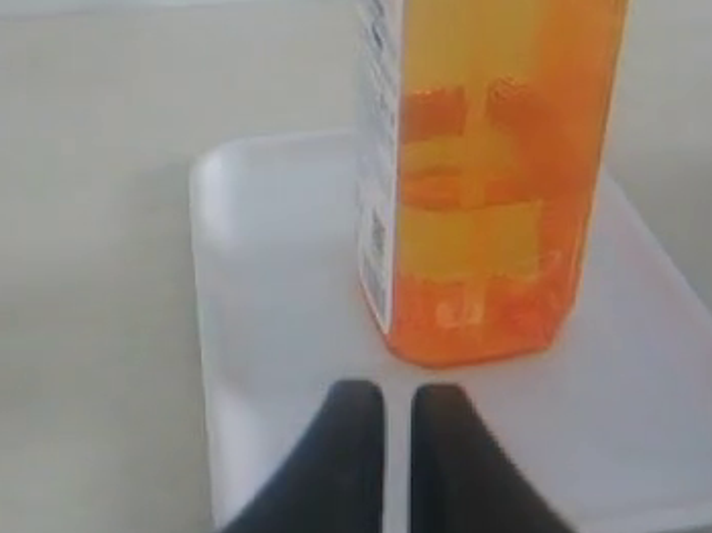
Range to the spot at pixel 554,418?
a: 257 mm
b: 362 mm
b

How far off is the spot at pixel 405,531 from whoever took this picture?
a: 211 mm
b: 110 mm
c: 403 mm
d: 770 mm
b

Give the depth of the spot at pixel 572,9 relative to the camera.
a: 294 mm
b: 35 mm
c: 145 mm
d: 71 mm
a

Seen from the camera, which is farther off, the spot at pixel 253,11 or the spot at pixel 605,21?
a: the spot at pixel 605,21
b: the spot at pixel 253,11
b

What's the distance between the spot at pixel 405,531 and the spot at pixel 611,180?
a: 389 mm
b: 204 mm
a

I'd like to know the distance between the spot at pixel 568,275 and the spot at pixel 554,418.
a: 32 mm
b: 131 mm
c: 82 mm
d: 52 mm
d

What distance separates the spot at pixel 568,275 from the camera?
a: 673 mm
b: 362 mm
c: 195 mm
b

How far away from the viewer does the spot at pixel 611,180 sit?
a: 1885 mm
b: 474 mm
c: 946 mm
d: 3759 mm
b

